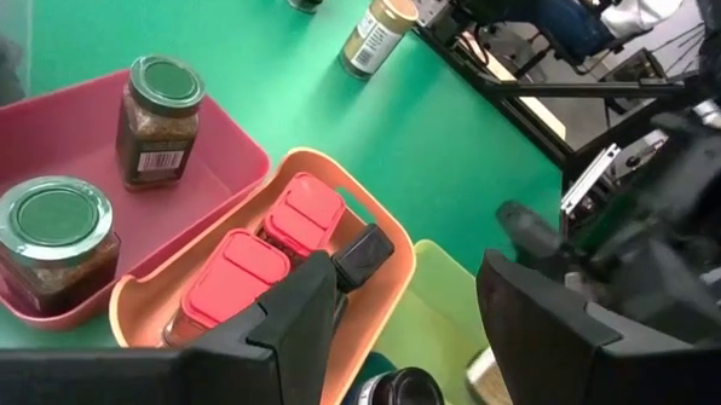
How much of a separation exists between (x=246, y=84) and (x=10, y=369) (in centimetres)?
44.4

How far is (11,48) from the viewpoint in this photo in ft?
0.859

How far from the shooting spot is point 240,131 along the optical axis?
0.319m

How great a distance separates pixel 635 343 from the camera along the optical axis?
5.7 cm

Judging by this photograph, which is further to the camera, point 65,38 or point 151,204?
point 65,38

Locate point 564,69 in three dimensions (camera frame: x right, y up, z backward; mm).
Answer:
(1677, 1094, -3159)

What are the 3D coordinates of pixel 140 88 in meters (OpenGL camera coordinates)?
(-0.135, 0.070, -0.243)

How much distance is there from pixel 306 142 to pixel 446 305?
237 millimetres

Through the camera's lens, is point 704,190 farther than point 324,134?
No

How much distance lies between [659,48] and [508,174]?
419.7 centimetres

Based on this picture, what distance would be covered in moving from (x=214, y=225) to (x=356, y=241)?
0.340ft

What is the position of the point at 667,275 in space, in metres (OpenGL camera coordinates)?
(0.181, -0.043, -0.225)

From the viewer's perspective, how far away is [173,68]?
0.261 meters

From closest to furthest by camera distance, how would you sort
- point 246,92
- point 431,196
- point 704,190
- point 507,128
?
point 704,190 < point 246,92 < point 431,196 < point 507,128

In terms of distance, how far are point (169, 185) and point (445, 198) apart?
1.120 feet

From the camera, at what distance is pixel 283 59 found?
19.50 inches

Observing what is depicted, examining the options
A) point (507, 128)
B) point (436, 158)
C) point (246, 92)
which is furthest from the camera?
point (507, 128)

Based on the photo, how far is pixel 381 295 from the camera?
0.324 metres

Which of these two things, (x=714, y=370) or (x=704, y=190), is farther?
(x=704, y=190)

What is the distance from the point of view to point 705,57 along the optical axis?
25.9cm

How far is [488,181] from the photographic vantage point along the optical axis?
60.8cm

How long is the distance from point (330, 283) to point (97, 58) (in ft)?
1.277

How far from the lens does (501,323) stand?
87 mm
